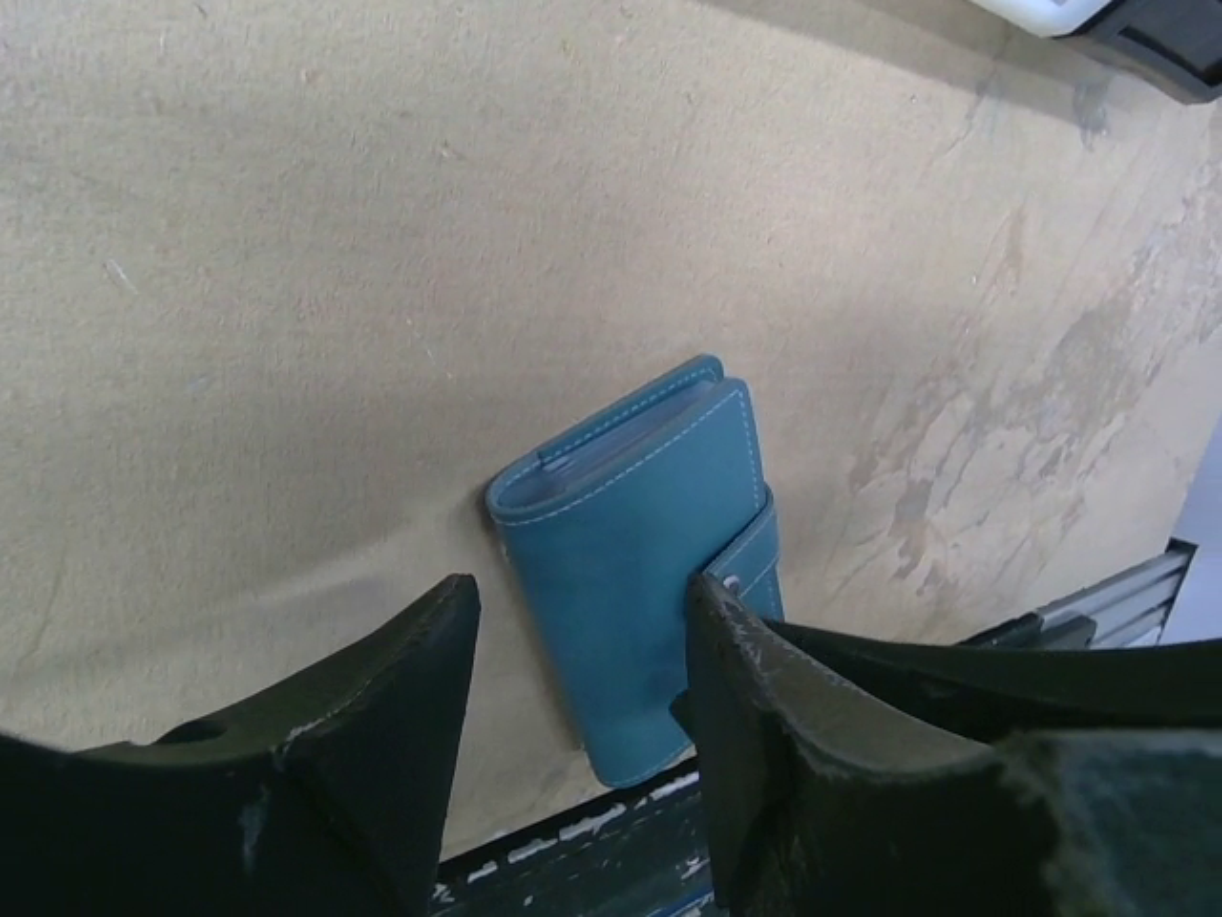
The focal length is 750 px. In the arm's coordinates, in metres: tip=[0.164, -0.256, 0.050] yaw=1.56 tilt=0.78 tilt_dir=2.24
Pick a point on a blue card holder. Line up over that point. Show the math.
Blue card holder: at (652, 495)
Where the gripper would land: (514, 543)
Error right in the picture: about 0.032 m
Error up in the picture: about 0.006 m
Picture right, in the arm's axes = (cos(yaw), sin(yaw)) = (cos(1.56), sin(1.56)) = (0.011, 1.000)
Picture up, in the arm's axes = (-sin(yaw), cos(yaw)) = (-1.000, 0.011)
Move = error right * picture right + error up * picture up = 0.032 * (0.011, 1.000) + 0.006 * (-1.000, 0.011) = (-0.006, 0.032) m
Goal = tip + move = (0.164, -0.256) + (-0.006, 0.032) = (0.158, -0.224) m
Distance to move = sqrt((-0.006)^2 + 0.032^2) = 0.033 m
Lined up before the move (within 0.02 m)? 0.033 >= 0.02, so no
